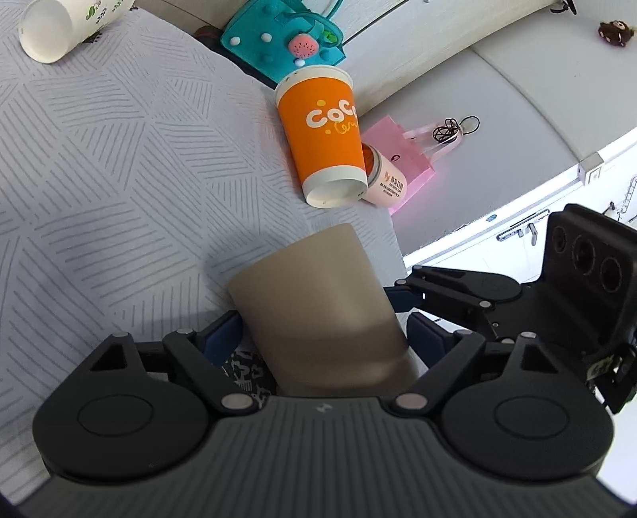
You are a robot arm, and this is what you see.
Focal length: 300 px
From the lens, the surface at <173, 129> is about 179 mm away.
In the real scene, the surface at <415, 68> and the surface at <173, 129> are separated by 1145 mm, point to point.
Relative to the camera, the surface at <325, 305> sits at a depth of 122 mm.
